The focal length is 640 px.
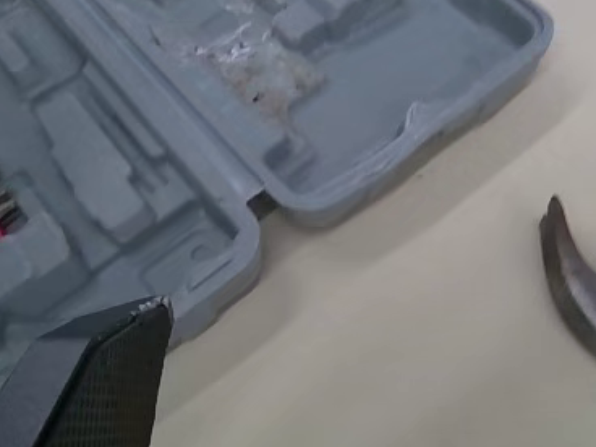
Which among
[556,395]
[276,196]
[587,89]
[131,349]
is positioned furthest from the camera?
[587,89]

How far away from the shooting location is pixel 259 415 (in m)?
0.190

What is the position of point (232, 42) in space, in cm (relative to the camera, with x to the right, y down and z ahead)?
(-2.6, -7.1, 25.9)

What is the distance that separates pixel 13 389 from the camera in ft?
0.224

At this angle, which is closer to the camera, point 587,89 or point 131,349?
point 131,349

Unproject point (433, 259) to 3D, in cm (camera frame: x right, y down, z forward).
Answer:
(4.4, 1.2, 20.6)

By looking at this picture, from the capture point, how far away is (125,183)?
21.9 cm

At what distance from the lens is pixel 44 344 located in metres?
0.076

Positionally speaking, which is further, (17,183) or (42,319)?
(17,183)

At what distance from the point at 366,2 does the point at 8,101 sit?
5.69 inches

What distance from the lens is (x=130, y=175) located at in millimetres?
221

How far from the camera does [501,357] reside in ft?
0.624

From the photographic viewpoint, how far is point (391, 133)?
0.222m

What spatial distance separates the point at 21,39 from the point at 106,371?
23.5 centimetres

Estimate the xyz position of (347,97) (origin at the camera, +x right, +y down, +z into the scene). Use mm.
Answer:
(18, -46, 235)

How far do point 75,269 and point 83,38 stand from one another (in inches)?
3.94

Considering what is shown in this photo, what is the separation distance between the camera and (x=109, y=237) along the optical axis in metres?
0.215

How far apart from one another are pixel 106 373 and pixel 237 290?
0.124 metres

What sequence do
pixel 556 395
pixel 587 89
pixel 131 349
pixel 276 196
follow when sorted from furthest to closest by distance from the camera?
pixel 587 89 > pixel 276 196 > pixel 556 395 > pixel 131 349

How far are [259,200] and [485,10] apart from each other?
11.2 cm

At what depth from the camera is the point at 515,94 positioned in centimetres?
23.2

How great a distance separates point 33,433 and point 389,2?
22.8 cm

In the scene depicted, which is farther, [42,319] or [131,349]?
[42,319]
